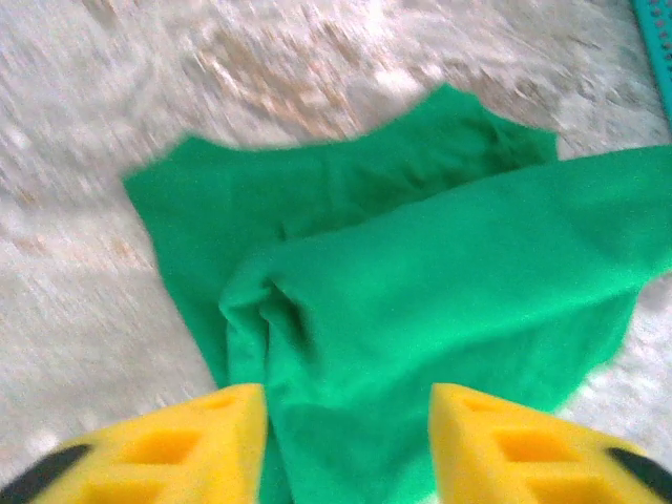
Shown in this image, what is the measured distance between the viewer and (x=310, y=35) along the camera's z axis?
23.8cm

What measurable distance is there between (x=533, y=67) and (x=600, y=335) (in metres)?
0.212

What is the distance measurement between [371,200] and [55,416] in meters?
0.182

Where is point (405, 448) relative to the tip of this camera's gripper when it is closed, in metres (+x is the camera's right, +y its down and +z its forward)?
(0.036, 0.079, 0.145)

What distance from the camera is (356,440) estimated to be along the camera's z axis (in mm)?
227

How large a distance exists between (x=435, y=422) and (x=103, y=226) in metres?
0.165

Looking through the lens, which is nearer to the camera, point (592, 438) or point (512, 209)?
point (592, 438)

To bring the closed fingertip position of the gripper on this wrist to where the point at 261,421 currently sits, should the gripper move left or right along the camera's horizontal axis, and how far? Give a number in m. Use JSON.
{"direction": "left", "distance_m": 0.019}

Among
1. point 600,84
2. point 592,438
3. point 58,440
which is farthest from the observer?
point 600,84

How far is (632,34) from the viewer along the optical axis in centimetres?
39.0

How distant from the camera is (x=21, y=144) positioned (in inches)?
6.77

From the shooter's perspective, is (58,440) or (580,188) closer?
(58,440)

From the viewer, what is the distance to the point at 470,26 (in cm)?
29.6

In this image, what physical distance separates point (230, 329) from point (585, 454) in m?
0.157

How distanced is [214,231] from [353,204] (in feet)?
0.256

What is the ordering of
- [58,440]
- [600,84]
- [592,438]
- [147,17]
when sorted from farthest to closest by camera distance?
1. [600,84]
2. [147,17]
3. [58,440]
4. [592,438]

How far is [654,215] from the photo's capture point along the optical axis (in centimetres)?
19.7

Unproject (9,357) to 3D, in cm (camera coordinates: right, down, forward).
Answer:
(-13.3, 4.2, 16.3)

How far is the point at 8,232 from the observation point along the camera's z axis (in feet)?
0.548

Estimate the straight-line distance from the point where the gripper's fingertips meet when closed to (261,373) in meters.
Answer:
0.115

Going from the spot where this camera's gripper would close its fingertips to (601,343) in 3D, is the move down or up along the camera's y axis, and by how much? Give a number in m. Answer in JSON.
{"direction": "down", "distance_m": 0.033}

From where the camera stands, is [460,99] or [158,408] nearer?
[158,408]

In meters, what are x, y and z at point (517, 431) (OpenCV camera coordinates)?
(0.030, 0.031, 0.070)

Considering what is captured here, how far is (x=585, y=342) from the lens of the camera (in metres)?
0.296

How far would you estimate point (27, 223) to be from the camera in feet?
0.558

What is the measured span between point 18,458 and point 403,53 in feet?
0.951

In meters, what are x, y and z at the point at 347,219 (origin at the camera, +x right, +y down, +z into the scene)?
(0.003, -0.018, 0.229)
